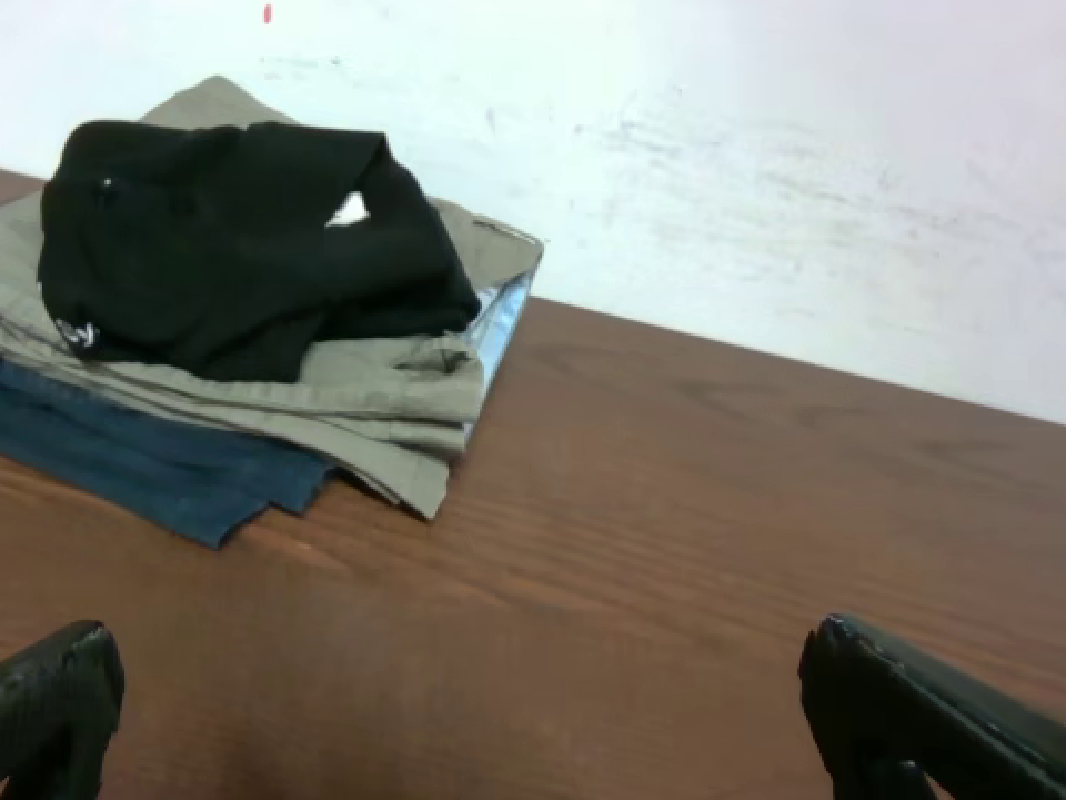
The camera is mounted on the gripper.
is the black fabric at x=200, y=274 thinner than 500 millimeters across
Yes
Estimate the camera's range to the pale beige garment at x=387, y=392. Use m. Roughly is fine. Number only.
0.34
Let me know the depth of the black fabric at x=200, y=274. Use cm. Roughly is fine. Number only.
33
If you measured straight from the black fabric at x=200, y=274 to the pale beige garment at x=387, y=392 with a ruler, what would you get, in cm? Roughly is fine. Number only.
10
